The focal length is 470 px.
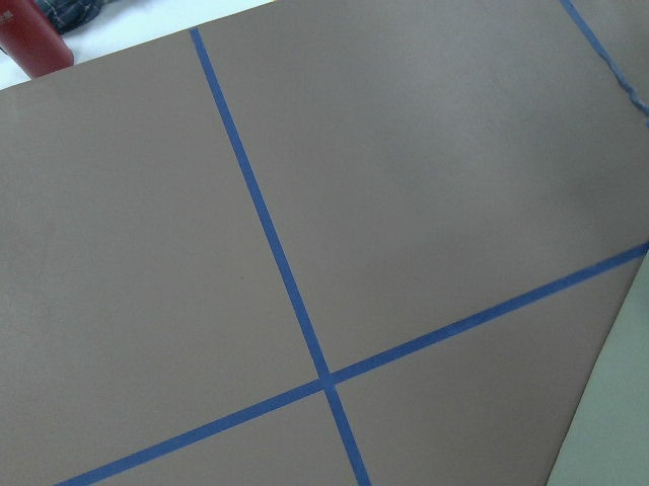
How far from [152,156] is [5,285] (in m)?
0.179

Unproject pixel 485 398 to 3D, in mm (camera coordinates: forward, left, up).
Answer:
(401, -136, -130)

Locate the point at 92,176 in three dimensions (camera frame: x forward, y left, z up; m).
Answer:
(0.466, 0.229, 0.068)

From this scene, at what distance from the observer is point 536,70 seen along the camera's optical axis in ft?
1.646

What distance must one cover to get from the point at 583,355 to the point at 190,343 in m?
0.345

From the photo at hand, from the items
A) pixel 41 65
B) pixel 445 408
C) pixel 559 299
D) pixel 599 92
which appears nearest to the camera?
pixel 445 408

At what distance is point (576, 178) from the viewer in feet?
1.518

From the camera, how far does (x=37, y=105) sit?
0.492 m

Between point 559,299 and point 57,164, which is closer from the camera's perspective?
point 559,299

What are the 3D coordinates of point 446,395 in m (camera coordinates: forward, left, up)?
(0.402, -0.104, -0.128)

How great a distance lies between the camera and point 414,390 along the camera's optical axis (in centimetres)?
40.3

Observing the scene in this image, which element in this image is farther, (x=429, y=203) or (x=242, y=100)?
(x=242, y=100)

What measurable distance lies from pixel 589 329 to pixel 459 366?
12.2 centimetres

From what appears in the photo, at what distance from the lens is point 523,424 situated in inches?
15.52

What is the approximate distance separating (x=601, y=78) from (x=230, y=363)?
1.565 feet

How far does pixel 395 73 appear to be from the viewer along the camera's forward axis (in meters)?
0.501

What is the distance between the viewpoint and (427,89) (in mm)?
495

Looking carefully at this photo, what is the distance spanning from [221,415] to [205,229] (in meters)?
0.169

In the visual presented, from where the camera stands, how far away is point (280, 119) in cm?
48.5

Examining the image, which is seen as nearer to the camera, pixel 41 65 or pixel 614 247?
pixel 614 247

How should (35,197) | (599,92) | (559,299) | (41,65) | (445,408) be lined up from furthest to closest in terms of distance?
(41,65) > (599,92) > (35,197) > (559,299) > (445,408)

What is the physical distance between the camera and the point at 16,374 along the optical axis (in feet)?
1.337

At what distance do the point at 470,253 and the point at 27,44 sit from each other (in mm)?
559
